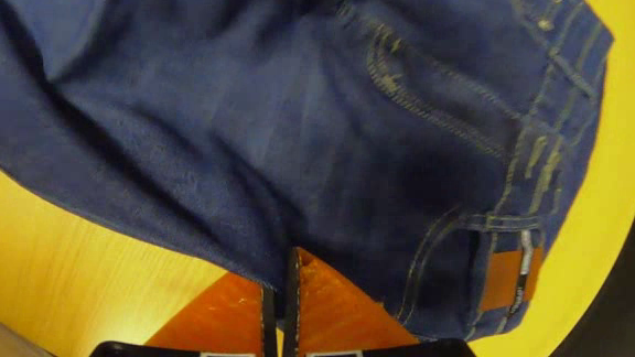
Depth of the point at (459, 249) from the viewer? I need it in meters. 0.183 m
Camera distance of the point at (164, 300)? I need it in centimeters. 17.1 cm
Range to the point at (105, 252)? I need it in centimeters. 16.1 cm
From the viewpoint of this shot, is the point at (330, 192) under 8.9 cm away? no
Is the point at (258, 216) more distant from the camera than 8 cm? yes
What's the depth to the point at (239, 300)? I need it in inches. 4.6 in
